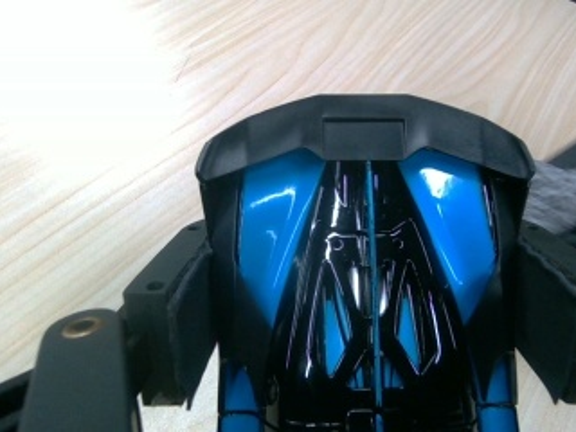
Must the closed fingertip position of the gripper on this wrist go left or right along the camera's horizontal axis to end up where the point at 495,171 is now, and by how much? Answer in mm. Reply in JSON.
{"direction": "right", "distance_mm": 21}

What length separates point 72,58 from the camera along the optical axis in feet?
0.88

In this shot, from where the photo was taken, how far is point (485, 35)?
0.30 metres

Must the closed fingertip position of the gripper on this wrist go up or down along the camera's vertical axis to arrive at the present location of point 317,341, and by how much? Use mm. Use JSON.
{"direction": "down", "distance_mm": 17}

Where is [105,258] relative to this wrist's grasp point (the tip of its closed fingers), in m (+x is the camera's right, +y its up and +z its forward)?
(-0.104, -0.012, 0.077)

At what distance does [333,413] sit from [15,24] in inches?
13.11

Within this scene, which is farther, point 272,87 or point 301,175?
point 272,87

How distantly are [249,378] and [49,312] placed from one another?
0.443 ft

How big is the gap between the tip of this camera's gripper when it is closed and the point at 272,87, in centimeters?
17.4

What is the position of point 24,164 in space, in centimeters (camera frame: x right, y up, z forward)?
(-13.9, 2.7, 21.8)

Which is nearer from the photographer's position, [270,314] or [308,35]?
[270,314]

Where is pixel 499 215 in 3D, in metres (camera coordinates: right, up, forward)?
(0.042, 0.000, 0.074)

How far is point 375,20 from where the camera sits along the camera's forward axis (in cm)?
30.5

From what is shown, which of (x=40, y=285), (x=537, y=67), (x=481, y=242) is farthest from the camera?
(x=537, y=67)

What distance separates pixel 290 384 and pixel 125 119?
0.680ft

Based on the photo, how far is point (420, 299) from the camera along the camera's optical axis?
0.07 metres

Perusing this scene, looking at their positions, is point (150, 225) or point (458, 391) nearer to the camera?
point (458, 391)

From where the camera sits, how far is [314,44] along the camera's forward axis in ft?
0.94

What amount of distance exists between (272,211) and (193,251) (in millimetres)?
18

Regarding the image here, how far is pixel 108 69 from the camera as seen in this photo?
0.26 m

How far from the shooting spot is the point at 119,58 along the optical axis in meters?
0.27

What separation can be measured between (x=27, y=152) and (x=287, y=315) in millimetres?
209

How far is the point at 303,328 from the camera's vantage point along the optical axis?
0.08 meters

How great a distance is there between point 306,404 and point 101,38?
0.948ft

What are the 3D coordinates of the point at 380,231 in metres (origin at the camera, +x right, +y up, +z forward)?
(0.018, -0.003, 0.076)

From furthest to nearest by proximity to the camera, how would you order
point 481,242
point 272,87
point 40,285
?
1. point 272,87
2. point 40,285
3. point 481,242

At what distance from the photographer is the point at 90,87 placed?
25.2cm
